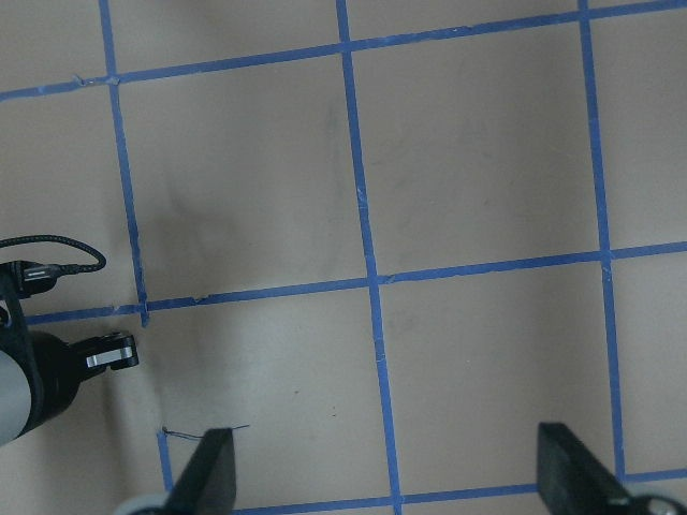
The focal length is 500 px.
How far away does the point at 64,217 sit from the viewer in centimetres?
53.0

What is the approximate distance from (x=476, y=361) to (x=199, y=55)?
426mm

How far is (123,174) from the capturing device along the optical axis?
52.3 cm

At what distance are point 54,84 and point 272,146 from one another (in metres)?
0.238

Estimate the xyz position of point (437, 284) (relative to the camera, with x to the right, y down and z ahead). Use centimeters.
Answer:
(9.5, 2.8, 51.8)

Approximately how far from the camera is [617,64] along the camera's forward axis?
1.616 feet

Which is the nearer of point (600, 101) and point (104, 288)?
point (600, 101)

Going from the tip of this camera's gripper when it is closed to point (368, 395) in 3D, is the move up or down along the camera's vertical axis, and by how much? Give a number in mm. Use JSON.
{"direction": "down", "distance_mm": 89}

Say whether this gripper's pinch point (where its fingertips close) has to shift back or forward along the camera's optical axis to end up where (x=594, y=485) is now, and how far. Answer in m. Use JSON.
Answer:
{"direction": "back", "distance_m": 0.048}

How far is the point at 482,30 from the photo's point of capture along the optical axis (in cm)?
49.4

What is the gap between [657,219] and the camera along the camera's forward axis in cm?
50.3

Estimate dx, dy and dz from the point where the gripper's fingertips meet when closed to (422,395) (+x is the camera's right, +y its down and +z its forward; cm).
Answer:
(6.9, 8.8, 36.8)

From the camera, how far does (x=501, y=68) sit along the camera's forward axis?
0.497 m

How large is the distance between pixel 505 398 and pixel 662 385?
0.535ft

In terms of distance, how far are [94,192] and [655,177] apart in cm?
57.6

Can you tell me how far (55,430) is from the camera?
0.549 meters

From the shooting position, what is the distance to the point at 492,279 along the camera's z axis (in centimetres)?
51.5

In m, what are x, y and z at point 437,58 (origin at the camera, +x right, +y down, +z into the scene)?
(0.092, -0.199, 0.499)

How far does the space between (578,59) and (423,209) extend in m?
0.212

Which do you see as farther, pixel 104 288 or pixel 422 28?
pixel 104 288

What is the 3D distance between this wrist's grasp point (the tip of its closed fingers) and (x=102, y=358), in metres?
0.359

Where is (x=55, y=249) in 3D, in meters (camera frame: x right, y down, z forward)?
(-0.311, -0.009, 0.533)

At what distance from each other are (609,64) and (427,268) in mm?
270

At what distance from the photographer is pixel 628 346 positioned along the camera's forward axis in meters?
0.515
